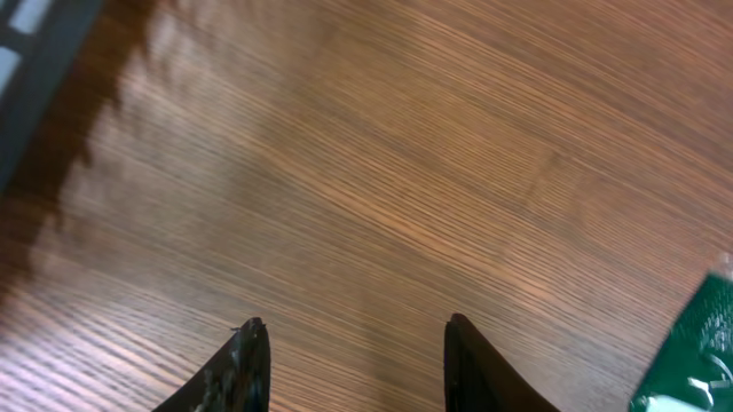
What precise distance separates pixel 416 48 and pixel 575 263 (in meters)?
0.180

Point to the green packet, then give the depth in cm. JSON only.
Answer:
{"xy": [699, 355], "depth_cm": 26.0}

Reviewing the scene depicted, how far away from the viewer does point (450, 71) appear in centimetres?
24.4

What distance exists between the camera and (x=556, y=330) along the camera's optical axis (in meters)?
0.248

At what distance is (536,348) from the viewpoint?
246mm

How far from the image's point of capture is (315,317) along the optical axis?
0.231m

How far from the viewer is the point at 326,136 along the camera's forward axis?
0.768 ft

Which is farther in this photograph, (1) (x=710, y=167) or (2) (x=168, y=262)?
(1) (x=710, y=167)

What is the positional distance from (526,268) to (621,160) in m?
0.103

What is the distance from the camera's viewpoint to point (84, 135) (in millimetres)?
218

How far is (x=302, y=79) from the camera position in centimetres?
23.3

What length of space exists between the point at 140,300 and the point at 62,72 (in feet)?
0.461

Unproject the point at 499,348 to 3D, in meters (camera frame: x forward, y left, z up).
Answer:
(0.244, -0.087, -0.093)

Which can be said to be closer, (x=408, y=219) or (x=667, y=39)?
(x=408, y=219)

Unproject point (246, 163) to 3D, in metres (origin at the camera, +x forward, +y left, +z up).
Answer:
(0.228, 0.074, 0.027)

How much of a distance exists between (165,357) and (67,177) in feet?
0.397

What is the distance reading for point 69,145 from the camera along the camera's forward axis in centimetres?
21.6

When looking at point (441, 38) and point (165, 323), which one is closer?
point (165, 323)
